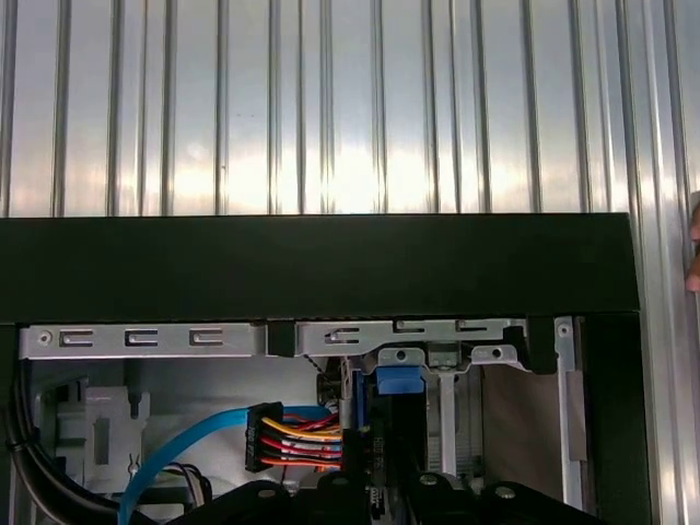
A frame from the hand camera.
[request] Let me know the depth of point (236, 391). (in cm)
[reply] Looks like 31.0cm.
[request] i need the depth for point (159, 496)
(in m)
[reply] Its depth is about 0.295m.
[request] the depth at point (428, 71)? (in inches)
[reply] 13.2in, roughly.
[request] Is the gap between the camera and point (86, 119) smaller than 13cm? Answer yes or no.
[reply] no
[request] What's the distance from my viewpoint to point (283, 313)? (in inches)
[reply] It's roughly 5.7in from the lens.
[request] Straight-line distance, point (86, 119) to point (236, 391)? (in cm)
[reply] I'd say 23.2cm.
